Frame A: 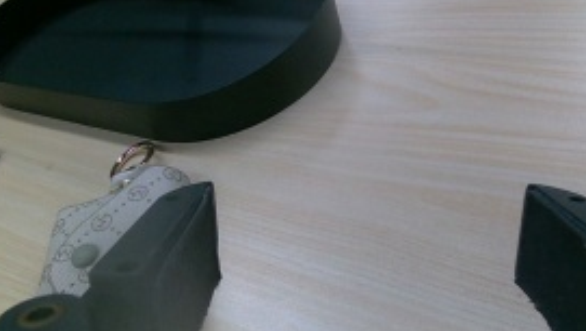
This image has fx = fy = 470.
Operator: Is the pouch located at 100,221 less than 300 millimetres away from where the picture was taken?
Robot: yes
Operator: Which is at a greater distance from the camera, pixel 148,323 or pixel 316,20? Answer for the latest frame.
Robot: pixel 316,20
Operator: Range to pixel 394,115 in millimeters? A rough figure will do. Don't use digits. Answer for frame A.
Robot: two hundred twenty-nine millimetres
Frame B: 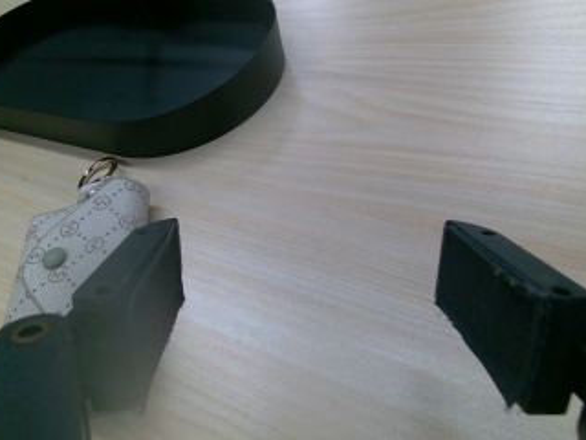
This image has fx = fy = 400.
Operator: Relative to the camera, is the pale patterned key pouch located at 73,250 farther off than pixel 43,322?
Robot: yes
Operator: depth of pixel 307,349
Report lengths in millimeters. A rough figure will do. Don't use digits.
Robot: one hundred fifty-six millimetres
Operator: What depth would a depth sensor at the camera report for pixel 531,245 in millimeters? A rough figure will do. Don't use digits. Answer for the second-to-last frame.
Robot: ninety millimetres
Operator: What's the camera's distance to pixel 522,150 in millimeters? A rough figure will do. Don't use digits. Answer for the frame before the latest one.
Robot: one hundred ninety-four millimetres
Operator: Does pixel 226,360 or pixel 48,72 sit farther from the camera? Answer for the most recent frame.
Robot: pixel 48,72
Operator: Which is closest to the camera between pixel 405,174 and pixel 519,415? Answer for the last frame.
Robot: pixel 519,415
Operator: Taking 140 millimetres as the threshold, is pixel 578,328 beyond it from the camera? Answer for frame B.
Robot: no
